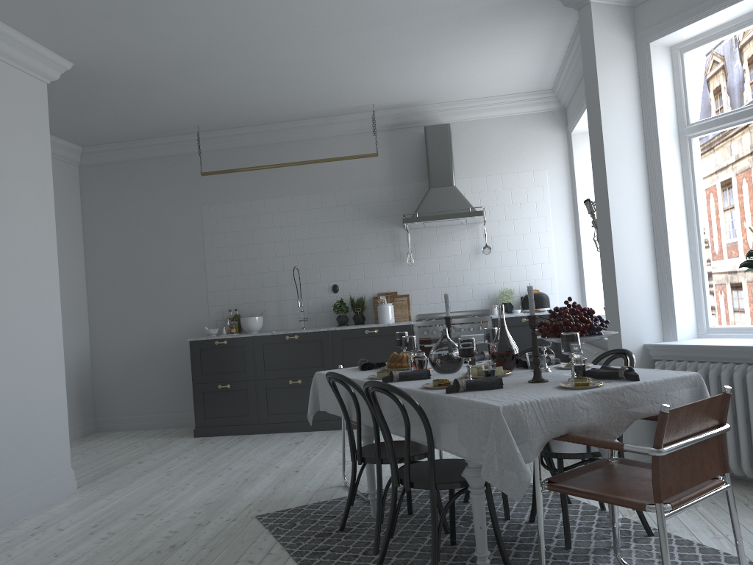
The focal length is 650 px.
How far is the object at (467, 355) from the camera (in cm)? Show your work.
Endpoints: (467, 336), (467, 378)
Physical size: about 19.7 cm
Size in pixels = 378 - 336 = 42 px
Distance from the camera = focal length * physical size / size in pixels = 650 * 19.7 / 42 = 304.9 cm
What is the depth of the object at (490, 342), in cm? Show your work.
Endpoints: (486, 327), (489, 358)
Physical size: about 18.1 cm
Size in pixels = sqrt((489 - 486)^2 + (358 - 327)^2) = 31 px
Distance from the camera = focal length * physical size / size in pixels = 650 * 18.1 / 31 = 379.5 cm
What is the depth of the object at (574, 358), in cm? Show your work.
Endpoints: (569, 332), (577, 378)
Physical size: about 20.5 cm
Size in pixels = sqrt((577 - 569)^2 + (378 - 332)^2) = 47 px
Distance from the camera = focal length * physical size / size in pixels = 650 * 20.5 / 47 = 283.5 cm
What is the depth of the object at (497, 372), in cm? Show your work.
Endpoints: (461, 376), (511, 371)
Physical size: about 25.0 cm
Size in pixels = sqrt((511 - 461)^2 + (376 - 371)^2) = 50 px
Distance from the camera = focal length * physical size / size in pixels = 650 * 25.0 / 50 = 325.0 cm
